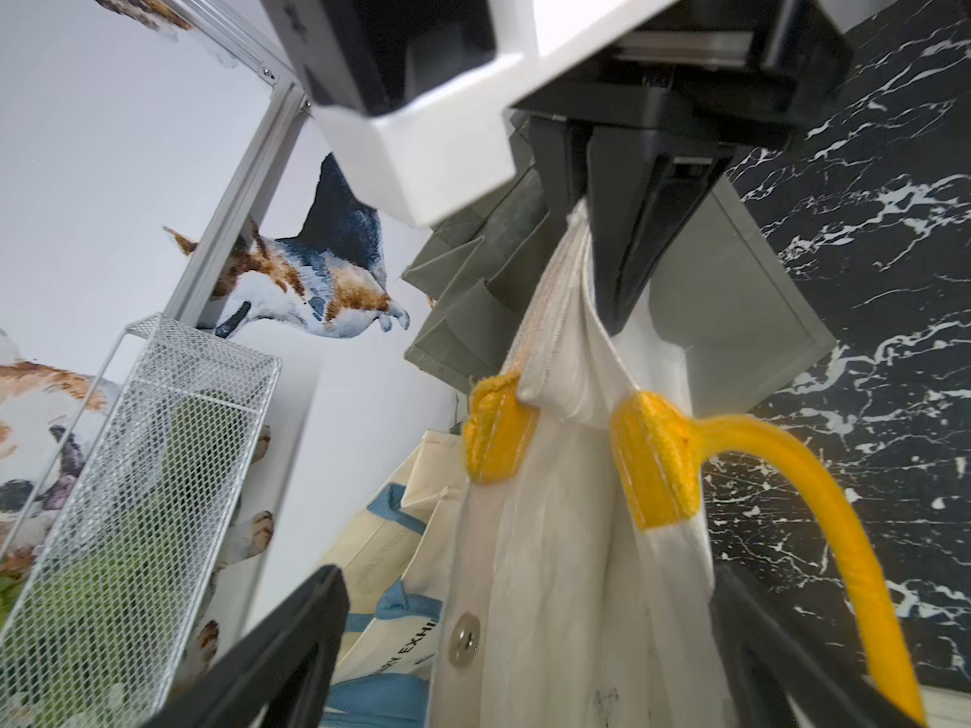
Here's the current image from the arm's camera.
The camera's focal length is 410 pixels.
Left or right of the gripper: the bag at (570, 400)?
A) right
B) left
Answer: A
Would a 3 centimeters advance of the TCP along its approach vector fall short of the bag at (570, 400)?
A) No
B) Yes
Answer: B
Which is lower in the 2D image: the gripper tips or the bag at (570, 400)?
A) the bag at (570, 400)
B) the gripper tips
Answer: B
